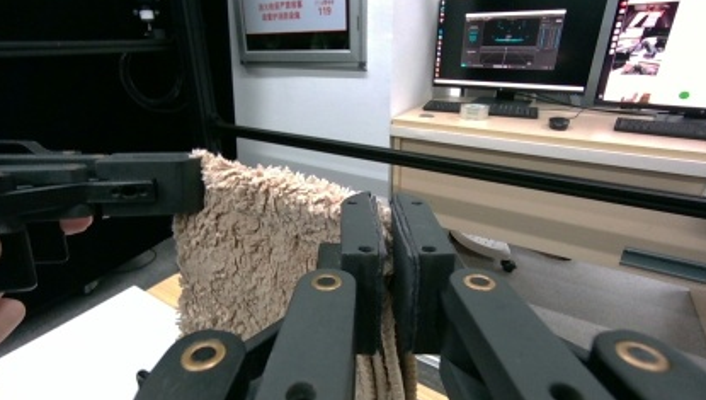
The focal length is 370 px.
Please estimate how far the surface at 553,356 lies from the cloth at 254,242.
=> about 13 cm
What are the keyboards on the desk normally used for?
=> Typing on a computer
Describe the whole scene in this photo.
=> Black gripper jaws hold up a fluffy tan cloth in the foreground, with another black gripper holding it on the left. Behind a black horizontal bar is a desk with two lit monitors and keyboards. A framed sign hangs on the pale wall, and the area to the left is dark.
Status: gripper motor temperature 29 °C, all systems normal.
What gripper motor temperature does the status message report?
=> 29 °C
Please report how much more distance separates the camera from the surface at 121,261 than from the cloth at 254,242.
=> about 149 cm
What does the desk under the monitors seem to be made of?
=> Light-coloured wood or wood laminate
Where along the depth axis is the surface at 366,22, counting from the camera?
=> about 130 cm
